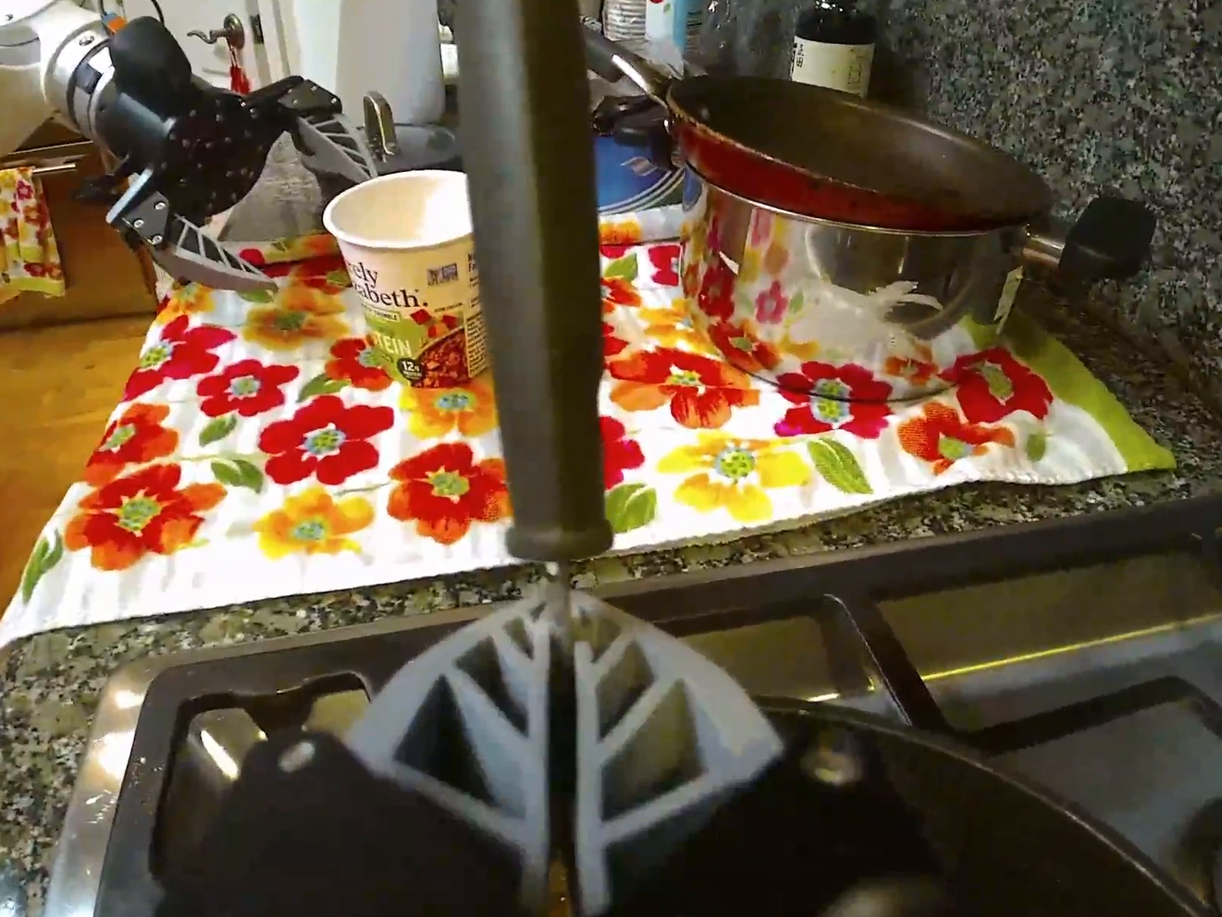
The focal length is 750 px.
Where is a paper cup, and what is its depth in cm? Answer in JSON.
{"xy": [399, 291], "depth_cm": 36.7}
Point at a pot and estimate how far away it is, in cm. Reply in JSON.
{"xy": [790, 291], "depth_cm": 36.7}
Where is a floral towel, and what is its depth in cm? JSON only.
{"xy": [262, 466], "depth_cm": 35.4}
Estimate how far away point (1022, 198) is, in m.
0.379
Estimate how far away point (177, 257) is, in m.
0.383
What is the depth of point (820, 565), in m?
0.266
